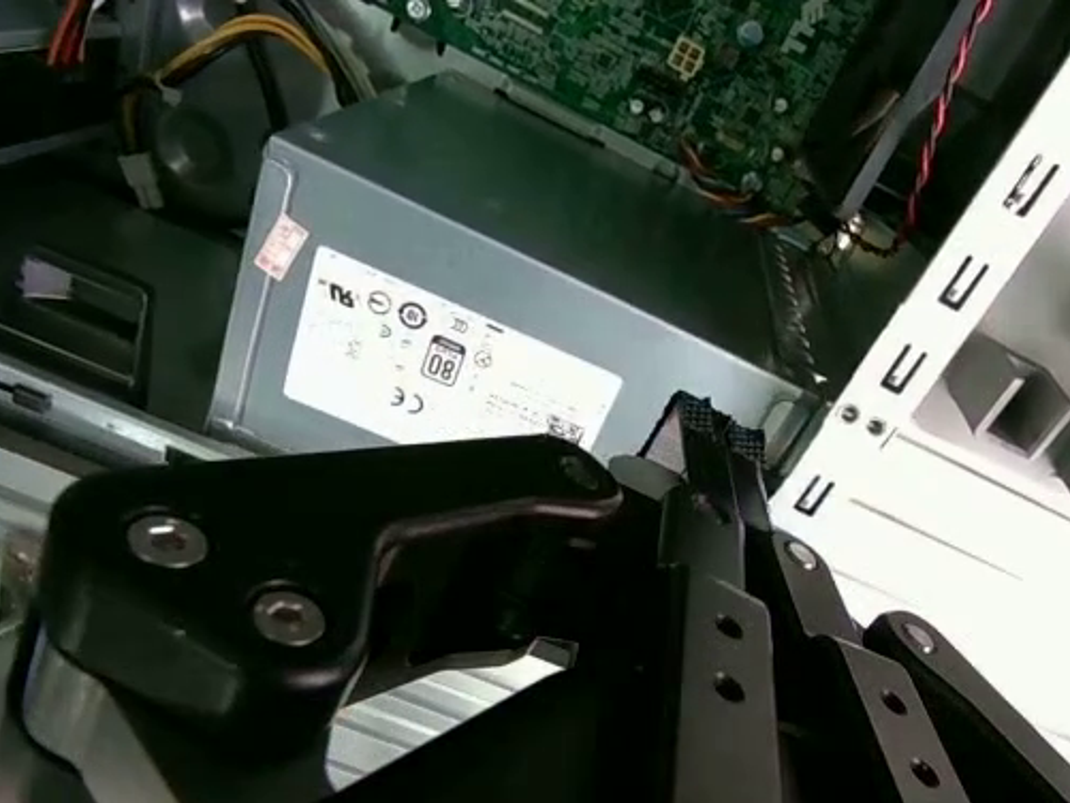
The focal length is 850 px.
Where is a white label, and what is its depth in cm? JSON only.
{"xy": [396, 361], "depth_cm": 20.9}
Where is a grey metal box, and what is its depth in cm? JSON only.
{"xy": [458, 268], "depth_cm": 19.6}
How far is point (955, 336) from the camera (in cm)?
18.4
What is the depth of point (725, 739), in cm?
7.5
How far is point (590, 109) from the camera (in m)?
0.306
